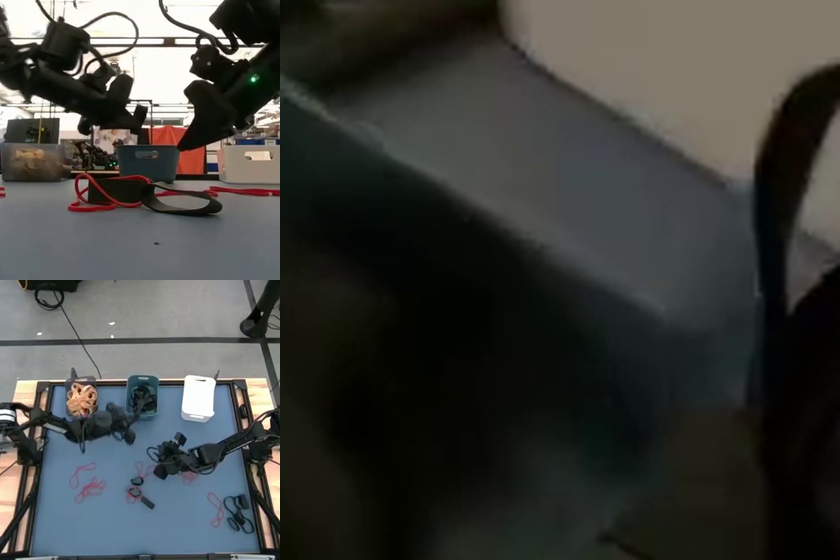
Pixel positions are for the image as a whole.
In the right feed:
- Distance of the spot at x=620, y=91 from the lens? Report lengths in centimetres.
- 37.0 centimetres.
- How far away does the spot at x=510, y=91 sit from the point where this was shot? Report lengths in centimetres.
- 38.8 centimetres.
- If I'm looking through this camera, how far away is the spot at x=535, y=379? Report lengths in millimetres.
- 252 millimetres.
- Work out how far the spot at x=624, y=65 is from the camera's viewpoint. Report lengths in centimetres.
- 36.4 centimetres.
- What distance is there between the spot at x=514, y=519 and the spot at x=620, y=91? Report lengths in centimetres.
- 17.2 centimetres.
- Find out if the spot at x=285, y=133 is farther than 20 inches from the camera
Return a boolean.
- False
